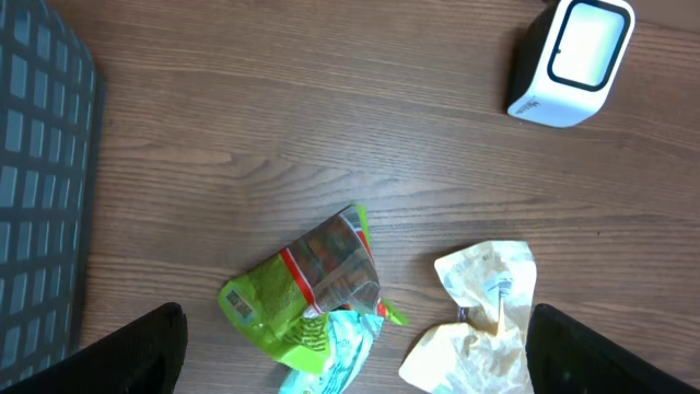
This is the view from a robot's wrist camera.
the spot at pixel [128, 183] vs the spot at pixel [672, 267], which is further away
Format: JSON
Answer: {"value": "spot at pixel [672, 267]"}
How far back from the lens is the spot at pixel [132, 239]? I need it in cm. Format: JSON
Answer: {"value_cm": 36.8}
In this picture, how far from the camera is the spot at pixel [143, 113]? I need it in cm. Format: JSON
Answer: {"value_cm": 37.7}
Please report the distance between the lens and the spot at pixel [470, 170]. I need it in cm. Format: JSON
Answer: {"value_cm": 42.3}
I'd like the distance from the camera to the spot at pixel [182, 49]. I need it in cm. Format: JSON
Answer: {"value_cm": 38.7}
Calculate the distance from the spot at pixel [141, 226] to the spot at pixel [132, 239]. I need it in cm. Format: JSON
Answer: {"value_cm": 1.6}
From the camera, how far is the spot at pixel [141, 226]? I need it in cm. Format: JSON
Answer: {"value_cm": 37.0}
